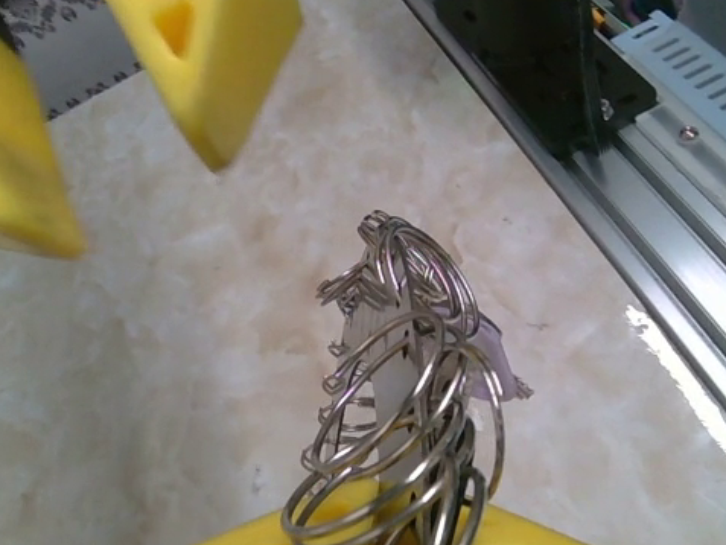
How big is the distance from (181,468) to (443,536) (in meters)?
0.299

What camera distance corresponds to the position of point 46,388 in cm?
40.1

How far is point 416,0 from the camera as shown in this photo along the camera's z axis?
1.625 feet

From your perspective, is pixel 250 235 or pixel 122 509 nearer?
pixel 122 509

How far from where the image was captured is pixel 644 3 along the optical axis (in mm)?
402

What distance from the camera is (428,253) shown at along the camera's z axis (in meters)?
0.109

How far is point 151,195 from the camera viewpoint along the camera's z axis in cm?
47.5

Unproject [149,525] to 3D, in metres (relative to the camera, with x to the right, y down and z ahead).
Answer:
(-0.114, 0.135, 0.318)

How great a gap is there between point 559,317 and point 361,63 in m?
0.273

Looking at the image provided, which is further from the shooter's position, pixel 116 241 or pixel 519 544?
pixel 116 241

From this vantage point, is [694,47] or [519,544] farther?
[694,47]

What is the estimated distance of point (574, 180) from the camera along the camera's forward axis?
13.53 inches

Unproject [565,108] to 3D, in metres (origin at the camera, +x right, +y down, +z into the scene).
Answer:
(0.123, -0.099, 0.362)

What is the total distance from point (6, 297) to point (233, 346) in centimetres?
22.3

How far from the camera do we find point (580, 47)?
37.1cm

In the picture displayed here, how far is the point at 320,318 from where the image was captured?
35.3 centimetres

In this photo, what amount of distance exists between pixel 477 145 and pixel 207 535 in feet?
0.905

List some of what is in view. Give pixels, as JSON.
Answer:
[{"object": "keyring", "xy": [408, 370]}]
